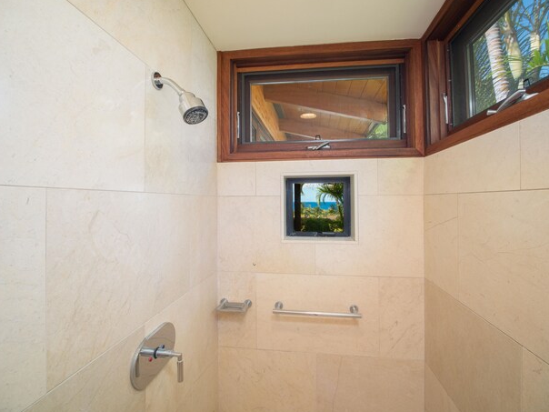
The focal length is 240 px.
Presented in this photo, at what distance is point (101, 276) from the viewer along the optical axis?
25.1 inches

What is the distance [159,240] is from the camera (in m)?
0.86

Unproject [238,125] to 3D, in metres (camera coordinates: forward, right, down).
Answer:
(1.42, -0.21, -0.48)

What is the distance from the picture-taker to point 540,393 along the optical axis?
0.60 metres

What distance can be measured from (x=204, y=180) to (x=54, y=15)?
75 centimetres

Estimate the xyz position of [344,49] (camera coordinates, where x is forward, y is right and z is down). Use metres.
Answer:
(1.28, 0.38, -0.84)

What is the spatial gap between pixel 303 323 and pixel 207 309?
522mm

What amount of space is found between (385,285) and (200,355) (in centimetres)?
100

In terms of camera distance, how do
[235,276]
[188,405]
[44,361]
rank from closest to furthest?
[44,361] → [188,405] → [235,276]

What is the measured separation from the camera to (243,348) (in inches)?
53.4

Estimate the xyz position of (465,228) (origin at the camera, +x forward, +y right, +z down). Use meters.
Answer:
(0.91, 0.74, 0.09)

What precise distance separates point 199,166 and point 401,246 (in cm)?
111

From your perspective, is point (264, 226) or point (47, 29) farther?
point (264, 226)

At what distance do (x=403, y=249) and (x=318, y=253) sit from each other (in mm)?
441

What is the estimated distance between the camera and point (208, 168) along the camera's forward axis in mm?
1251

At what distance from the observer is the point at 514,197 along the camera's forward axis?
0.68m

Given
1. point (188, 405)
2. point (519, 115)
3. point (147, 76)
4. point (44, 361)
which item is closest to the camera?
point (44, 361)

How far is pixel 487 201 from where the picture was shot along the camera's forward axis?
0.79m

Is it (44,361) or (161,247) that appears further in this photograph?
(161,247)

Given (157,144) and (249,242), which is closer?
(157,144)

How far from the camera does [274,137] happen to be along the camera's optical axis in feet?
4.70

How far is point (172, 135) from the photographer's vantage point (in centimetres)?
93

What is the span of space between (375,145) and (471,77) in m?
0.47
